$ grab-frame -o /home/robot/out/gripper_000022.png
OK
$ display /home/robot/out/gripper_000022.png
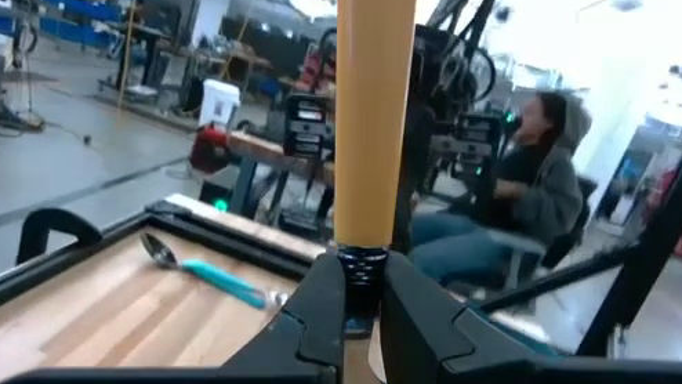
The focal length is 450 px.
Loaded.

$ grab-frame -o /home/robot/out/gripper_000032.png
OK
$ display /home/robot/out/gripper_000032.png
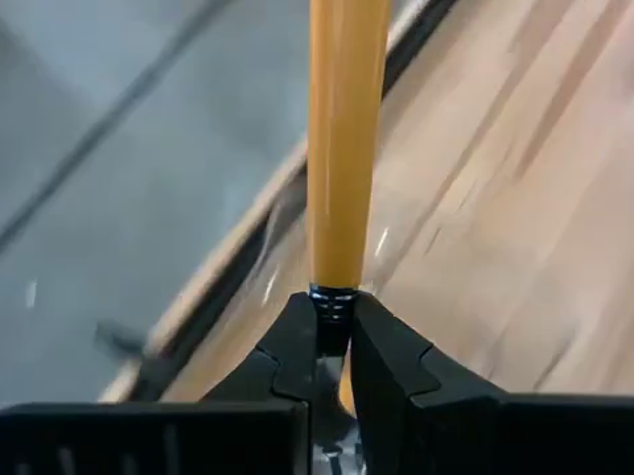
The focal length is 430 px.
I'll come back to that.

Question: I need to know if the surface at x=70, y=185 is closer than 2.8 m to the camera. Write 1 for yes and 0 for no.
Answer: 1

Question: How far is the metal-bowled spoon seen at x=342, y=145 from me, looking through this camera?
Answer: 0.09 m.

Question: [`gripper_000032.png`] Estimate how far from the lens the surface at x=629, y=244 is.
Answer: 0.32 m.

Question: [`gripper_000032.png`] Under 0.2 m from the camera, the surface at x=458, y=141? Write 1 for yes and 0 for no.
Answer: 0

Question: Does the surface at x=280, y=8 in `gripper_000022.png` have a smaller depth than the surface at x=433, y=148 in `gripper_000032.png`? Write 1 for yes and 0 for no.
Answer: 0

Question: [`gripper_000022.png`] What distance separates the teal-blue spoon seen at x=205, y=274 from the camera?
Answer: 0.62 m.

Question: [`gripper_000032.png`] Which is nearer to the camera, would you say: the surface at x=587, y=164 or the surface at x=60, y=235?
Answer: The surface at x=587, y=164.

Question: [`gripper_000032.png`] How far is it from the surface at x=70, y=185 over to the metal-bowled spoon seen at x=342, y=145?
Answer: 1.85 m.

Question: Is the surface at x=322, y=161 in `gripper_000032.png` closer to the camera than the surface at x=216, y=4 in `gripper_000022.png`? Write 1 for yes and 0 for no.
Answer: 1

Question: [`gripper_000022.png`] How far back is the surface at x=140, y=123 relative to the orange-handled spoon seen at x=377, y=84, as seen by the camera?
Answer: 4.79 m.

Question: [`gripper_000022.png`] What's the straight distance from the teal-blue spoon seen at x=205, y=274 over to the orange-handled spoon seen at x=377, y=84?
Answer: 0.58 m.

